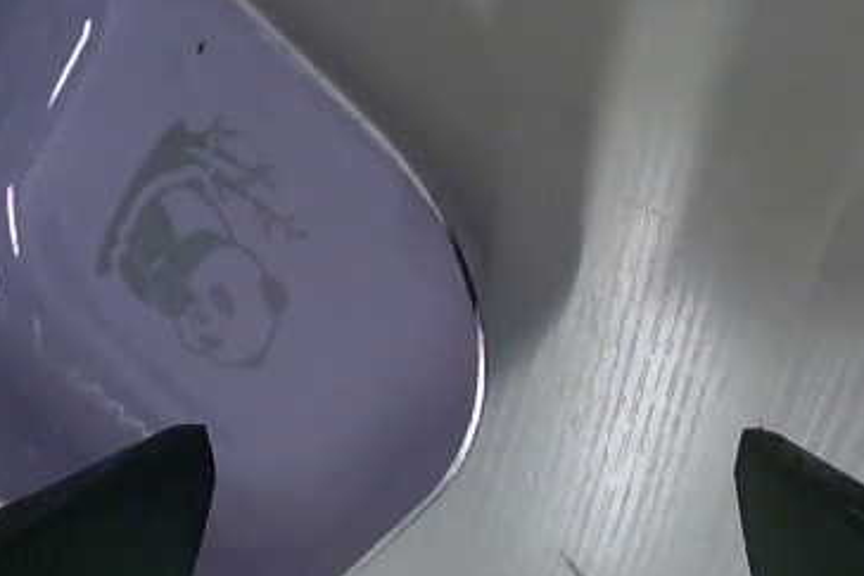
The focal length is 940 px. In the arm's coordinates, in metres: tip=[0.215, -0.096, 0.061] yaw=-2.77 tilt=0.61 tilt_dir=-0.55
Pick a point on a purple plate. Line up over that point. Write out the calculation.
Purple plate: at (131, 269)
Spot straight below the gripper: (572, 341)
Offset right in the picture ≈ -0.111 m
Offset up in the picture ≈ 0.002 m
Picture right, in the arm's axes = (cos(yaw), sin(yaw)) = (cos(-2.77), sin(-2.77)) = (-0.932, -0.363)
Picture up, in the arm's axes = (-sin(yaw), cos(yaw)) = (0.363, -0.932)
Move = offset right × picture right + offset up × picture up = -0.111 × (-0.932, -0.363) + 0.002 × (0.363, -0.932) = (0.104, 0.038) m
Target = tip + move = (0.215, -0.096) + (0.104, 0.038) = (0.319, -0.058) m
Length of the move = √(0.104² + 0.038²) = 0.111 m
Already lined up (within 0.02 m)? 0.111 ≥ 0.02, so no
